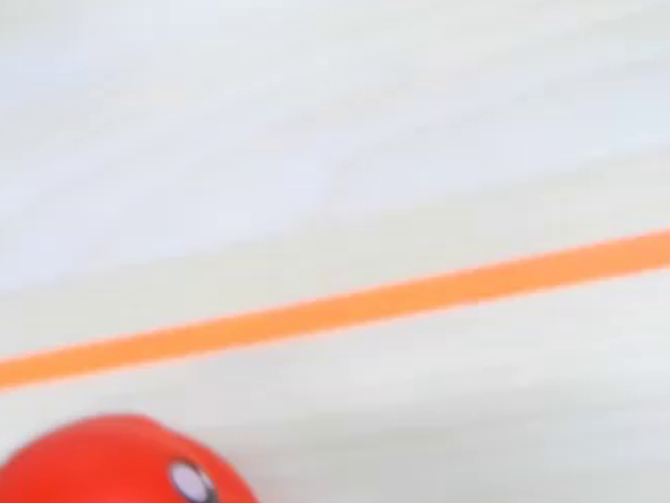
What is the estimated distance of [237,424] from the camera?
6.05 inches

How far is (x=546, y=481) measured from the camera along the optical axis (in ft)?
0.44

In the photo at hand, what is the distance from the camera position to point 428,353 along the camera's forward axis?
15.9 centimetres

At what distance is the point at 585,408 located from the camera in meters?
0.14

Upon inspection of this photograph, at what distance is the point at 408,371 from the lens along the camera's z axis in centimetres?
15.6

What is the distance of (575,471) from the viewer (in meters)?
0.13
